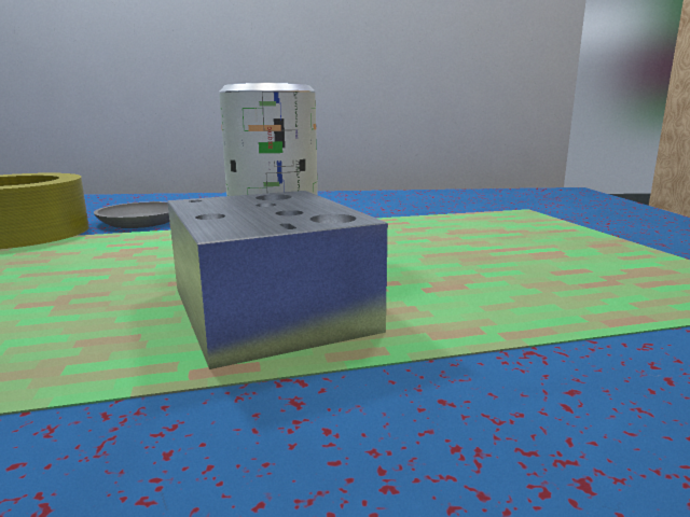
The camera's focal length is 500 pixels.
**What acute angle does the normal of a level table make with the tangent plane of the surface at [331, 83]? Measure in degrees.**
0

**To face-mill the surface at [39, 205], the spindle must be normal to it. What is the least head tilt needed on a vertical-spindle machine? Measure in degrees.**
90

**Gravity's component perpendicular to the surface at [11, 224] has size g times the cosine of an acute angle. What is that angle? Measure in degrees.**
90

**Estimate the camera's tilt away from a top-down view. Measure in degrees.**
73

